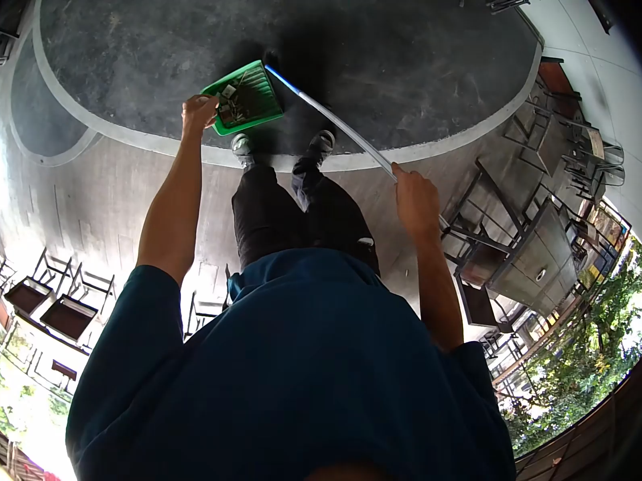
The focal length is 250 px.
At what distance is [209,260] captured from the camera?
1.87m

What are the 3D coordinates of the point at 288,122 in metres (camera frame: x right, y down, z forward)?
(-0.151, -0.571, 1.092)

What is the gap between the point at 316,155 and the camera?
1.13 meters

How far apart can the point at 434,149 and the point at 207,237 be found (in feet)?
5.46

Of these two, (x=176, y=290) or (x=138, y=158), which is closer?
(x=176, y=290)

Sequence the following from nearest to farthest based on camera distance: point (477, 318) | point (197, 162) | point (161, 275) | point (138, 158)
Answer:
point (161, 275) < point (197, 162) < point (138, 158) < point (477, 318)

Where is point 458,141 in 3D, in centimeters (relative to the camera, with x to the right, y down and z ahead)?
(85.4, -60.0, 126.5)

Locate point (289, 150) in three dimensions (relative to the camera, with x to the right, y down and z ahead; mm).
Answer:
(-152, -444, 1156)

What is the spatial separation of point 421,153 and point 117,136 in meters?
1.66

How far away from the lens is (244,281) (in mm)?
416

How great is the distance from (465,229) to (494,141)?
84.5 cm

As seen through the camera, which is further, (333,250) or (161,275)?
(333,250)

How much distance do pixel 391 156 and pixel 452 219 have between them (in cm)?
104.2

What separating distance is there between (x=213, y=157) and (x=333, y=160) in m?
0.59

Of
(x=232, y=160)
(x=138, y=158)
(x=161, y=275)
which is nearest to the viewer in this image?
(x=161, y=275)

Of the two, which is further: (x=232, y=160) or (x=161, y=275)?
(x=232, y=160)

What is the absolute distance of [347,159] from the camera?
1.21 m

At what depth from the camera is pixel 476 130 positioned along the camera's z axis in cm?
124.5

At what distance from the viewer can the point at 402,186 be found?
39.7 cm

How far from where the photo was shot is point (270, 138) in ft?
3.68

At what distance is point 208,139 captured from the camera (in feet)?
3.47

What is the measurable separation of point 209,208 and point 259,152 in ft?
2.27

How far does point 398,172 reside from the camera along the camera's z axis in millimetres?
419
